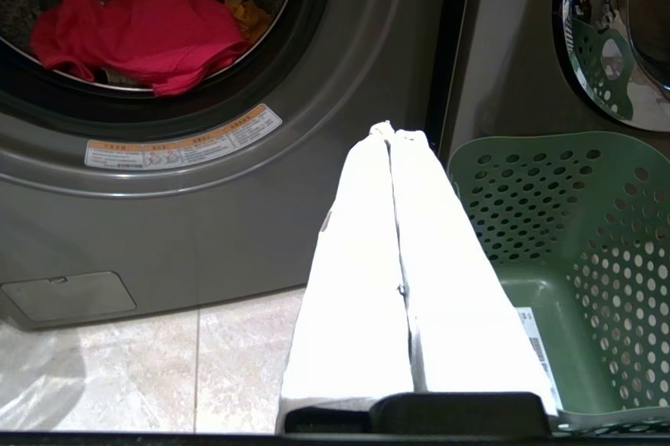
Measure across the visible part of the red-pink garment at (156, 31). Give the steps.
Actual size ~ 23.0 cm
Edge pixels: (51, 69), (227, 6)
Size in the image = sqrt((227 - 51)**2 + (69 - 6)**2) = 187 px
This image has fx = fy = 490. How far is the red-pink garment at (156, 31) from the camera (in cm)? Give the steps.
Distance = focal length * actual size / size in the image = 490 * 23.0 / 187 = 60.3 cm
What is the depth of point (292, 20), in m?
0.55
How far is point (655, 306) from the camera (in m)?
0.63
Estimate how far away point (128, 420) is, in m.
0.70
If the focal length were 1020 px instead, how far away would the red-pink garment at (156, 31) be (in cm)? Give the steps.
Distance = focal length * actual size / size in the image = 1020 * 23.0 / 187 = 125.5 cm
